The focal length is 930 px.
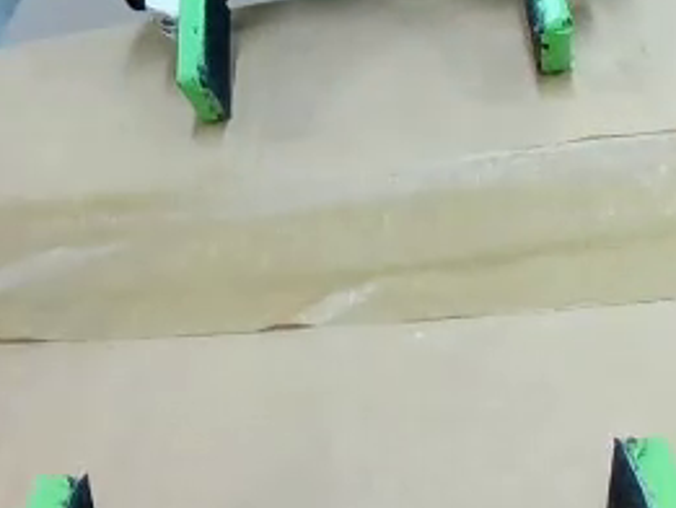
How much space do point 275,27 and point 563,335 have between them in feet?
0.450

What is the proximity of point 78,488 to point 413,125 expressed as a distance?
0.409ft

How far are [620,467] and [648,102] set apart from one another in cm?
11.1

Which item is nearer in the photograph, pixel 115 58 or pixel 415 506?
pixel 415 506

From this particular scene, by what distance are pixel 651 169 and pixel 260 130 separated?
96 millimetres

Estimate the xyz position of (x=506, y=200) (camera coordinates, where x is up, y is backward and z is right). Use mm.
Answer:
(11, -199, 36)

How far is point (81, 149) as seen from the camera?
0.791 ft

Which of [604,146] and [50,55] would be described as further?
[50,55]

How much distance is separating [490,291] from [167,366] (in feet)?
0.217

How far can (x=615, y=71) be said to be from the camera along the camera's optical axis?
8.84 inches

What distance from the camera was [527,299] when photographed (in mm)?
180

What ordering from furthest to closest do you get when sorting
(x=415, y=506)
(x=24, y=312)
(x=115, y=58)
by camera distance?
(x=115, y=58)
(x=24, y=312)
(x=415, y=506)

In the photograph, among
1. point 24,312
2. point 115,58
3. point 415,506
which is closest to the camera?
point 415,506

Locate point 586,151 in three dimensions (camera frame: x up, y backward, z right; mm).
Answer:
(23, -206, 56)

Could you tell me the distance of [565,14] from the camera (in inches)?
8.48

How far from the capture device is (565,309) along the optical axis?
0.176m

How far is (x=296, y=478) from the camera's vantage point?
16.1cm

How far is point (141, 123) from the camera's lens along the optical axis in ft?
0.800

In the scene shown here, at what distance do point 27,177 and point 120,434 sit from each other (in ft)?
0.301

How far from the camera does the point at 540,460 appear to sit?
0.155 m

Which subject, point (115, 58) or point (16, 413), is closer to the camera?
point (16, 413)

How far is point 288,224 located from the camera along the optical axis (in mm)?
207

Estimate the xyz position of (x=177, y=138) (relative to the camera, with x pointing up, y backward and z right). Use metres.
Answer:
(0.030, -0.236, -0.041)
